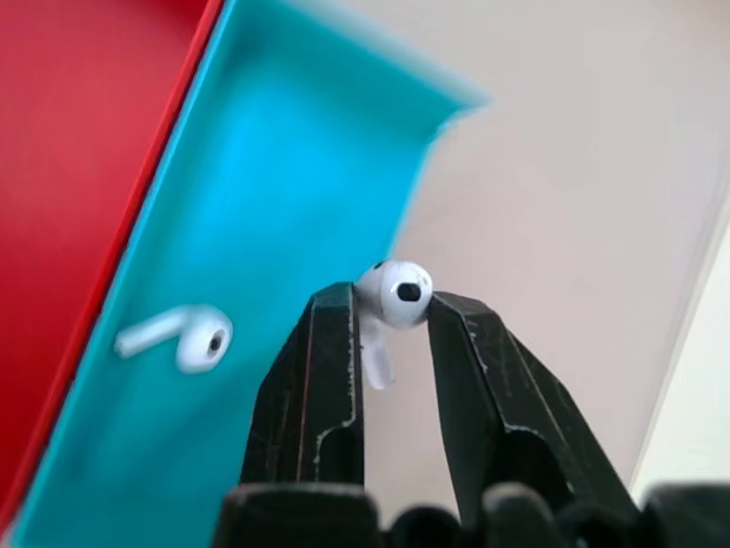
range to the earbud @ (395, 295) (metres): 0.094
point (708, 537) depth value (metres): 0.045
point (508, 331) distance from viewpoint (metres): 0.078
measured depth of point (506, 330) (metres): 0.078
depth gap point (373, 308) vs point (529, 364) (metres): 0.026
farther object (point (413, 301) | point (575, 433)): point (413, 301)
